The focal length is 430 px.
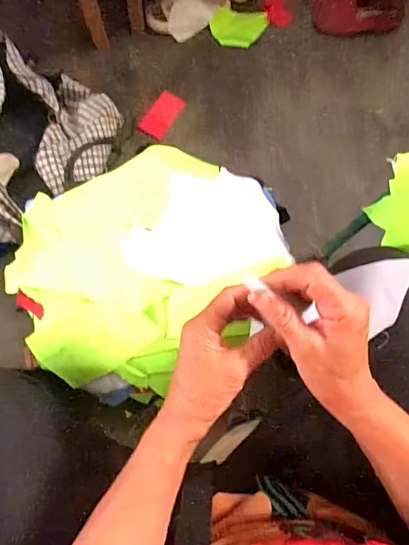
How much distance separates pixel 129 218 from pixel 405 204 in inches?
13.89

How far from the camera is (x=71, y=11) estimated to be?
1.019 m

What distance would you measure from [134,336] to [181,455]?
0.739ft

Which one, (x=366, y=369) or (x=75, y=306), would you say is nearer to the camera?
(x=366, y=369)

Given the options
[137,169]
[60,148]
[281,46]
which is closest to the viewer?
[137,169]

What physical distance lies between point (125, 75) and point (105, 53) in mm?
73

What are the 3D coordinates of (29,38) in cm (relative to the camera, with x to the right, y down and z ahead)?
(-41.1, -55.0, 100.8)

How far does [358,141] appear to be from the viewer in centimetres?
102.0

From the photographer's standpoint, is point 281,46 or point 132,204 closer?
point 132,204

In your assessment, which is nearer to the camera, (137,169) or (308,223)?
(137,169)

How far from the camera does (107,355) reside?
550 mm

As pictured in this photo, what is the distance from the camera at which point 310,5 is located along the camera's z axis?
1.157 metres

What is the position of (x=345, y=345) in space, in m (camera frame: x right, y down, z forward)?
(0.102, 0.052, 0.305)

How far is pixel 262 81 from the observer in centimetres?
108.0

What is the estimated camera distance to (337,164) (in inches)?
39.98

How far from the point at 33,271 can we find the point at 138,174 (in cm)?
19.6

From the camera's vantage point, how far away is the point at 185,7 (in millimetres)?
1125

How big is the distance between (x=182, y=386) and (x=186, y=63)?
1013 millimetres

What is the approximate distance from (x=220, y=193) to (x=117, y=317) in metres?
0.239

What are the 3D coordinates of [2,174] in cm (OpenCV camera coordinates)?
(-46.1, -22.3, 97.4)

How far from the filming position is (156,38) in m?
1.119

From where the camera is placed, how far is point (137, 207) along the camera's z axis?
1.938 ft

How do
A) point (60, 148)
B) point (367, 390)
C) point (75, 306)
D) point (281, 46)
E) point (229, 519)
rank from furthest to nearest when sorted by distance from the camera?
point (281, 46), point (60, 148), point (75, 306), point (229, 519), point (367, 390)
